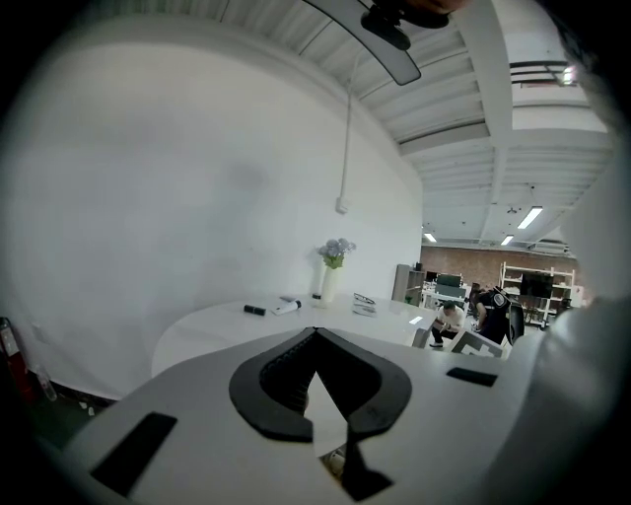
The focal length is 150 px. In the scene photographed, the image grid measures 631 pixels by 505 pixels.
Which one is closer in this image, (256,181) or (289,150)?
(256,181)

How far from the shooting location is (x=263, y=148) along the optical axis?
0.616 meters

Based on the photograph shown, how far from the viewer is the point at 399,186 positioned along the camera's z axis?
1.512 meters

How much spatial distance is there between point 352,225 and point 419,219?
1.726 metres

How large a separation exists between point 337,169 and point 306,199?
1.182 ft

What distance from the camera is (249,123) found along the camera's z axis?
555mm

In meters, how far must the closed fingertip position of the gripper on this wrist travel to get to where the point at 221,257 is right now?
0.599

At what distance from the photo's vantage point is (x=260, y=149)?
23.94 inches

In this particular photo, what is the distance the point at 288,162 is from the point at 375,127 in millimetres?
1218

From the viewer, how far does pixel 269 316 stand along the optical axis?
18.62 inches

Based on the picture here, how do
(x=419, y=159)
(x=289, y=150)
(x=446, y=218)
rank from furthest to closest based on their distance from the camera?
(x=446, y=218) > (x=419, y=159) > (x=289, y=150)

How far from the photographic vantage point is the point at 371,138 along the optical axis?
1.143 meters

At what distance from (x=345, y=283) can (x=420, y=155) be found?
184.0 centimetres

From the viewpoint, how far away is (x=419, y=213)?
6.581 feet

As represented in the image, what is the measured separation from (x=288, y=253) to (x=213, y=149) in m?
0.599

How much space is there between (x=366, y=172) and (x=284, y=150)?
2.403ft

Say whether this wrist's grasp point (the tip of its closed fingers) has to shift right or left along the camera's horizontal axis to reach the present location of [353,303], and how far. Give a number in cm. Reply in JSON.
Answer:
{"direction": "right", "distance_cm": 20.9}

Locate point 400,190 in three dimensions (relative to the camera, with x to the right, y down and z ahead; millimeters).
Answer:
(1017, -749, 1528)

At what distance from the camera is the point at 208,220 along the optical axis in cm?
51.8

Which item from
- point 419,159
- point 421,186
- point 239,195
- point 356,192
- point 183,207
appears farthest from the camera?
point 421,186

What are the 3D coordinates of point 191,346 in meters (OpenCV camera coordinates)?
(-0.259, 0.196, 0.232)

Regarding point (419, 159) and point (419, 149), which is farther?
point (419, 159)

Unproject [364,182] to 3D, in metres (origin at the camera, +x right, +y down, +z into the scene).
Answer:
(0.401, -0.572, 1.089)

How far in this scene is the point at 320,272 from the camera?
88.4cm

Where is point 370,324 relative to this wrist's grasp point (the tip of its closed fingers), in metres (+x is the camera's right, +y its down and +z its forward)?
(0.208, 0.219, 0.413)

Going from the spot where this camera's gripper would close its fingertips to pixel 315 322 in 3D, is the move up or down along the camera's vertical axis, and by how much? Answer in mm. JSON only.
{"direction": "down", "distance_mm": 184}

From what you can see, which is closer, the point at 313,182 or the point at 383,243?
the point at 313,182
